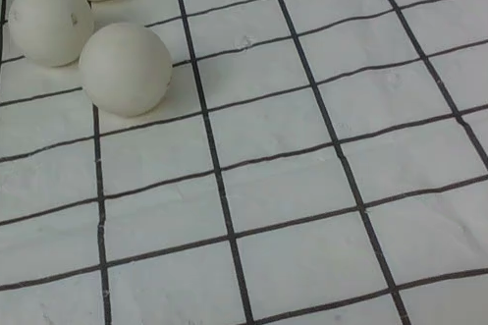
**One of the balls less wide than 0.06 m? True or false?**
True

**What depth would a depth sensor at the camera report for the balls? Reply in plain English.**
Approximately 0.376 m.

